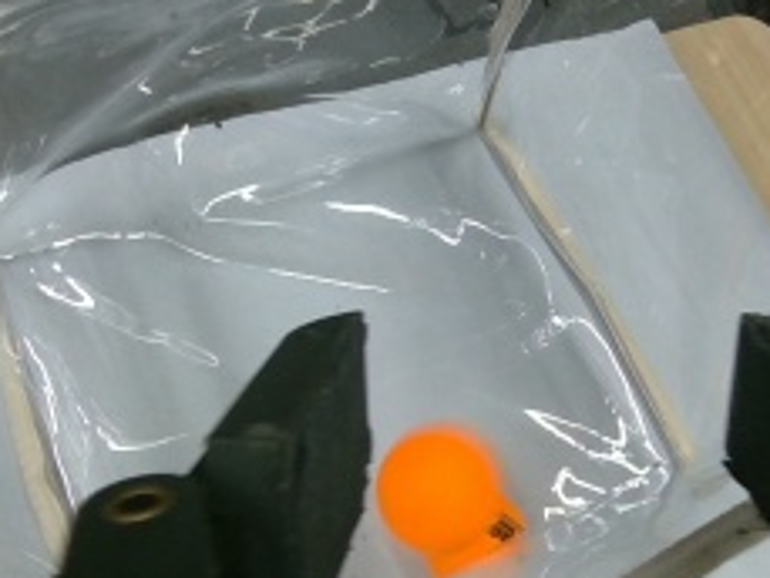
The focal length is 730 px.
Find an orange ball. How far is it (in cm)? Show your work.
Position in the image: (448, 512)
Edge pixels: (411, 433), (475, 559)
Size in the image = sqrt((475 - 411)**2 + (559 - 433)**2) = 141 px
True size ~ 5.7 cm
Depth = focal length * true size / size in the image = 730 * 5.7 / 141 = 29.5 cm
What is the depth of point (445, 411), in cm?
31.4
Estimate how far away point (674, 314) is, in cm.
35.1
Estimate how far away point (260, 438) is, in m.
0.068
